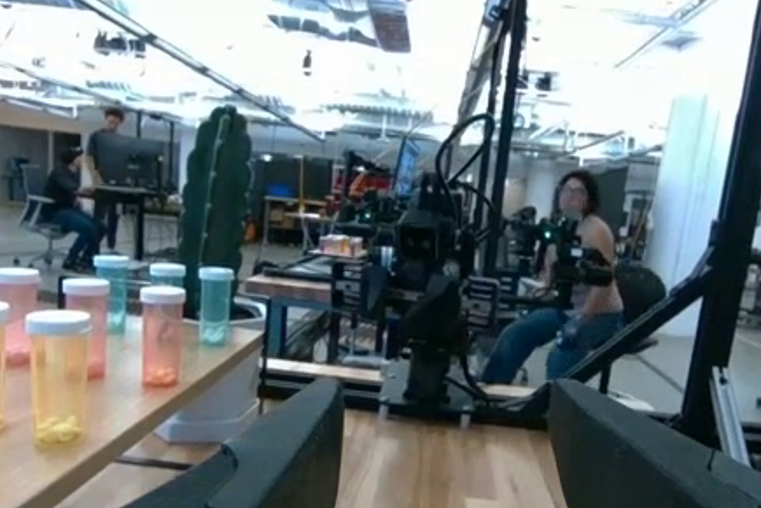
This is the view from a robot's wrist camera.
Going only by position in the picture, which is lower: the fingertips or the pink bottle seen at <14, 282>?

The fingertips are lower in the picture.

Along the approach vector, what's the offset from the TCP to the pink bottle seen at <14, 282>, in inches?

Roughly 9.6 in.

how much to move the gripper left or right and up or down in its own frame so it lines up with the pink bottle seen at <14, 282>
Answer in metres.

You'd move 0.260 m to the left and 0.052 m down.

